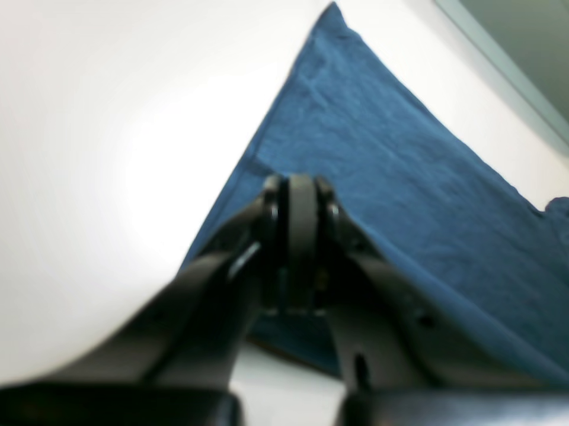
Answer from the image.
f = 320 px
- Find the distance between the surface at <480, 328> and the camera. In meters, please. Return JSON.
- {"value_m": 0.330}
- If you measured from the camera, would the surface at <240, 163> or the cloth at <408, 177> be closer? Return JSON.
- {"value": "surface at <240, 163>"}
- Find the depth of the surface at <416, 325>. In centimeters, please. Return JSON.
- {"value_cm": 6.1}
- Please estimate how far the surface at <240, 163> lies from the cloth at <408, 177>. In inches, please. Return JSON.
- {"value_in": 7.3}
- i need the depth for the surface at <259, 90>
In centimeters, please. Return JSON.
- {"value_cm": 28.5}
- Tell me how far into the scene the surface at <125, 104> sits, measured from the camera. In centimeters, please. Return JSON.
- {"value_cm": 22.7}
